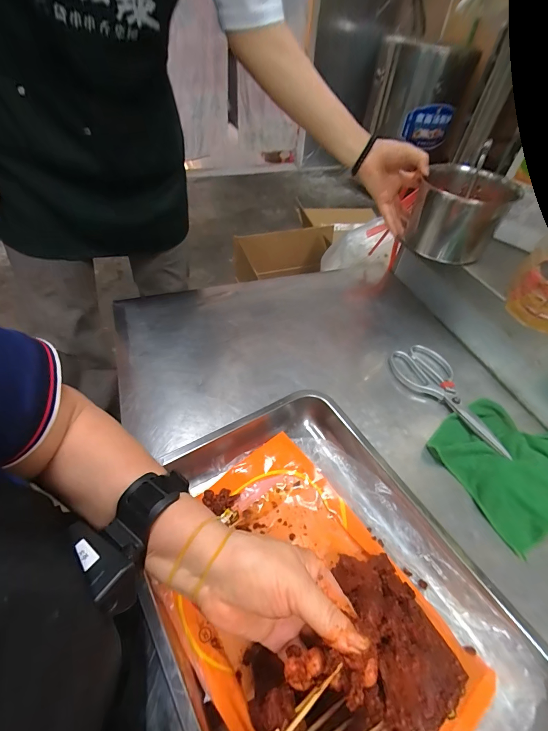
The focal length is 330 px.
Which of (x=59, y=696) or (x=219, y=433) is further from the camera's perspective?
(x=219, y=433)

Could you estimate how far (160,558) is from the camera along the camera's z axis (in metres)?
0.243

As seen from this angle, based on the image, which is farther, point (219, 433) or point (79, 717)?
point (219, 433)

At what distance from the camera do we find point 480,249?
558mm

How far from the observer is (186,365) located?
53.0cm

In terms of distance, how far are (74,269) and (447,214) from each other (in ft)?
2.418

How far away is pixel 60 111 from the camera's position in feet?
1.886

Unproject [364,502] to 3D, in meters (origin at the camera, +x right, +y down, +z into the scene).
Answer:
(0.107, 0.162, 0.391)

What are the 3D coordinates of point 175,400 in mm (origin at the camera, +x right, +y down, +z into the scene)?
(-145, 51, 485)

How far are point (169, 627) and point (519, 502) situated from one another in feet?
1.361

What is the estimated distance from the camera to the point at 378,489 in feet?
1.286

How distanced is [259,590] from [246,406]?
0.293m

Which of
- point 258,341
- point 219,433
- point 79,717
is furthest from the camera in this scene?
point 258,341

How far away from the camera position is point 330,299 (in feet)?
2.187

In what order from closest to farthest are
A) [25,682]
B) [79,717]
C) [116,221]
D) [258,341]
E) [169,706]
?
[25,682] → [79,717] → [169,706] → [258,341] → [116,221]

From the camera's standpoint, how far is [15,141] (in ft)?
2.097

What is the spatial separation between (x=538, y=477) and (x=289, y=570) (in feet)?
1.324

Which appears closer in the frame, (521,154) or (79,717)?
(79,717)

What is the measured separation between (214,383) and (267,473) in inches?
6.82

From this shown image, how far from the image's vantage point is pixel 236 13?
457 millimetres

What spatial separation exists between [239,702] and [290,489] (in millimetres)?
188

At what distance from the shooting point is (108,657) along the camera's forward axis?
0.699 ft

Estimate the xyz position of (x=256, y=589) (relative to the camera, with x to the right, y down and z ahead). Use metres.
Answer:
(-0.012, 0.145, 0.215)
